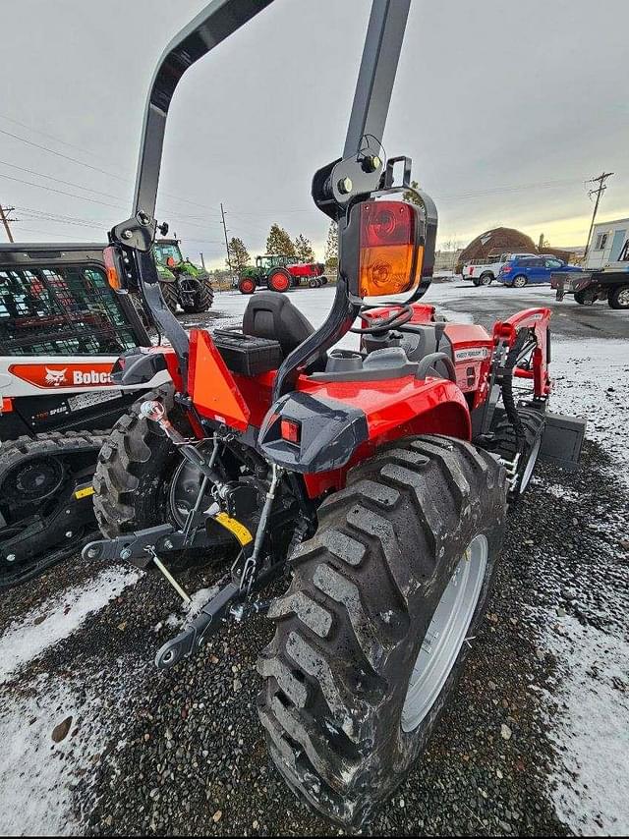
Looking through the camera, the tractor rear tire at (378,622) is about 114.8 centimeters away.
Measured point to point, the tractor rear fender at (355,423) and the rear tail light housing at (383,249) are 44.3 centimeters apart.
